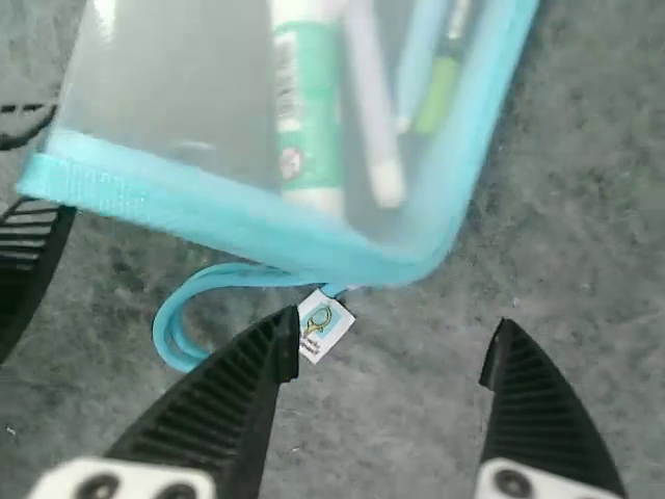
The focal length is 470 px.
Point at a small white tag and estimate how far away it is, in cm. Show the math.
Position in the image: (326, 319)
Edges: (298, 308), (336, 343)
Apparent size = √((336 − 298)² + (343 − 308)²) = 52 px
Physical size ≈ 2.5 cm
Distance = focal length × physical size / apparent size = 470 × 2.5 / 52 = 22.6 cm
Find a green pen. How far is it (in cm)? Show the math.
Position in the image: (462, 15)
Edges: (434, 62), (459, 70)
Apparent size = √((459 − 434)² + (70 − 62)²) = 26 px
Physical size ≈ 1.0 cm
Distance = focal length × physical size / apparent size = 470 × 1.0 / 26 = 18.1 cm
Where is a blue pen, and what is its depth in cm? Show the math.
Position in the image: (414, 70)
Edges: (400, 60), (432, 68)
Apparent size = √((432 − 400)² + (68 − 60)²) = 33 px
Physical size ≈ 1.2 cm
Distance = focal length × physical size / apparent size = 470 × 1.2 / 33 = 17.1 cm
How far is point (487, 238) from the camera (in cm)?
20.6
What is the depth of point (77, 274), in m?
0.21
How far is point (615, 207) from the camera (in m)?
0.20
